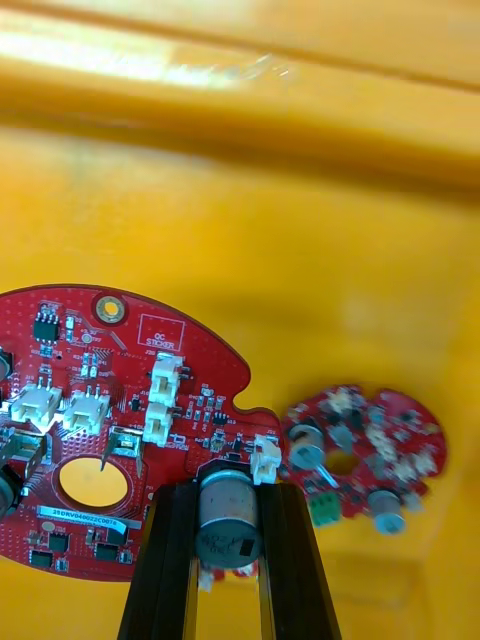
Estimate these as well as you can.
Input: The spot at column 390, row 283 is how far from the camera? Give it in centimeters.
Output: 18.5 cm
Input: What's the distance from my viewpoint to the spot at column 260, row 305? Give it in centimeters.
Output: 19.0 cm
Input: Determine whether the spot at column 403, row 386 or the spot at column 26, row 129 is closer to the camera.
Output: the spot at column 26, row 129
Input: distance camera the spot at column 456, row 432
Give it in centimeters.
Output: 21.3 cm
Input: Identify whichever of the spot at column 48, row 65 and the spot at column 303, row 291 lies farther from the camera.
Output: the spot at column 303, row 291
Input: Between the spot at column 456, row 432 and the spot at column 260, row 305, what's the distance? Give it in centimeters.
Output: 13.2 cm
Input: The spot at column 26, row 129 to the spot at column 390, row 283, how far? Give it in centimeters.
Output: 17.4 cm
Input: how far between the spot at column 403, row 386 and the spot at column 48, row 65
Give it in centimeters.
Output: 20.0 cm
